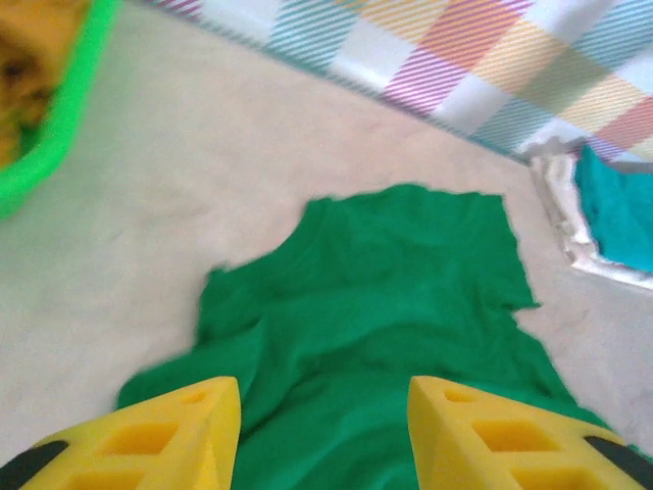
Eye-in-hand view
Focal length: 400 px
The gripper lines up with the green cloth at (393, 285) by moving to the right.
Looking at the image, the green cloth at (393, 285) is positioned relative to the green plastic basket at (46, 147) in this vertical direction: down.
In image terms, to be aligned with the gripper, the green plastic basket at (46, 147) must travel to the right.
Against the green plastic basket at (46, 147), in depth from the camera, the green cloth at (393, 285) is farther.
